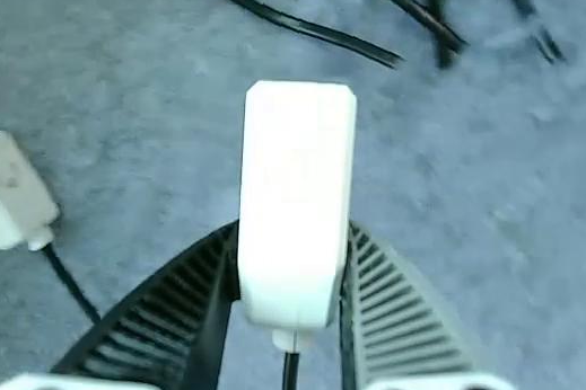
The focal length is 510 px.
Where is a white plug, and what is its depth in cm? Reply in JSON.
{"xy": [299, 122], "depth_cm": 11.2}
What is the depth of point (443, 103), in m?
0.220
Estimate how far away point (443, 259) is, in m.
0.238
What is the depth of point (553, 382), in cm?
24.4
